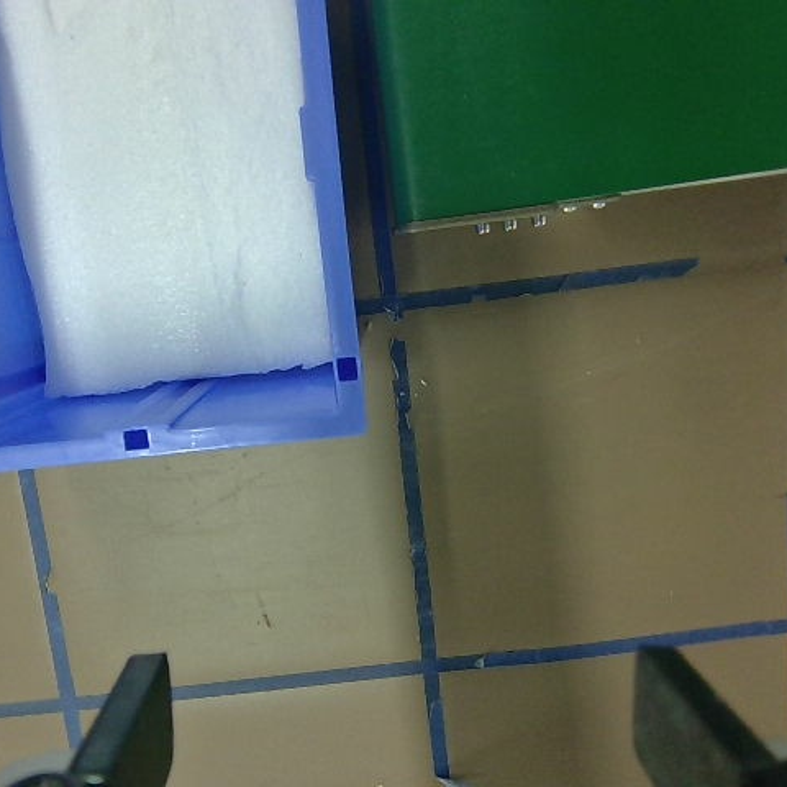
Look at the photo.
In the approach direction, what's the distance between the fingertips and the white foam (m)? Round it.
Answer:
0.25
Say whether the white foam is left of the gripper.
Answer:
Yes
